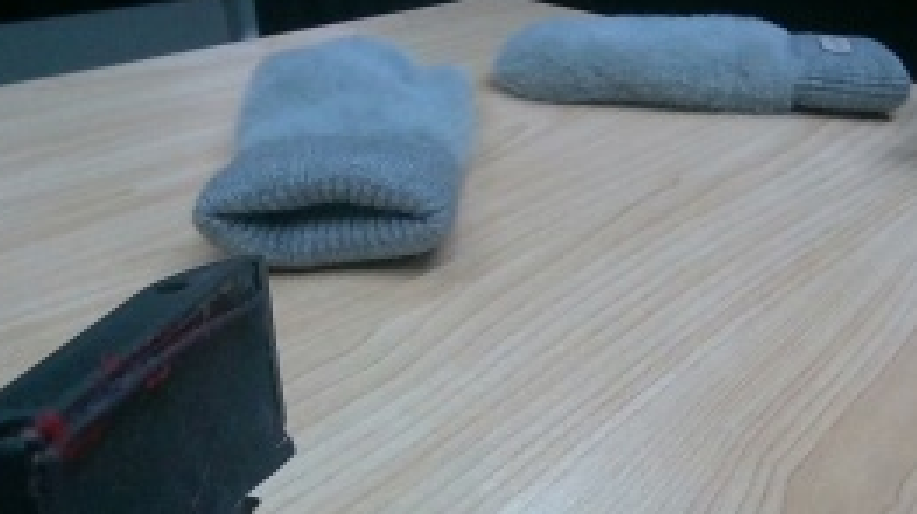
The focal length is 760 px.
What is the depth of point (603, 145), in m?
0.364
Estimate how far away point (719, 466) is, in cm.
18.1
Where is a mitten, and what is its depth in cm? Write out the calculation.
Position in the image: (708, 61)
Endpoints: (498, 57), (904, 67)
Size in pixels = √((904 − 498)² + (67 − 57)²) = 406 px
True size ≈ 21.6 cm
Distance from the camera = focal length × true size / size in pixels = 760 × 21.6 / 406 = 40.4 cm
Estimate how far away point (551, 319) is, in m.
0.234
